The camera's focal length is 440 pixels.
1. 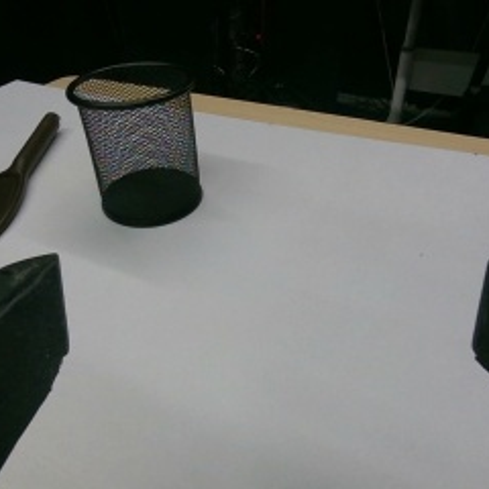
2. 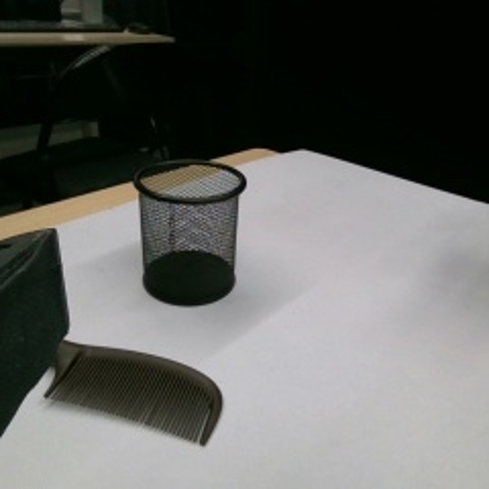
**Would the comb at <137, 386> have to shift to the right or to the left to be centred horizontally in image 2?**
right

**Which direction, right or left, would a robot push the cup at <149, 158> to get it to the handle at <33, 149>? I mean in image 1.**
left

